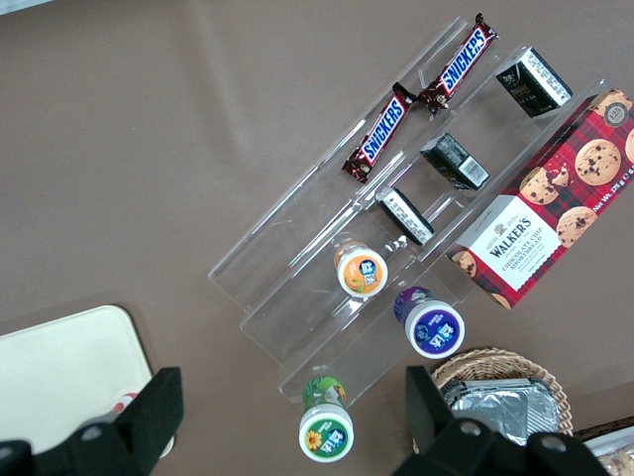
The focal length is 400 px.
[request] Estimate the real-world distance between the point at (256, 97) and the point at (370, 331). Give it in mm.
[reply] approximately 372 mm
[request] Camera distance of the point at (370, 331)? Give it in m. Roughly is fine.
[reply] approximately 0.58 m
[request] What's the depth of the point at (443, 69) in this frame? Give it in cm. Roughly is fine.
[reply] approximately 49 cm
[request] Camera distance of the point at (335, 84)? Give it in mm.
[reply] approximately 551 mm
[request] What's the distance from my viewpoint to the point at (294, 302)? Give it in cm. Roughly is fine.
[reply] approximately 57 cm
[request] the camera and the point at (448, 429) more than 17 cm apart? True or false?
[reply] false
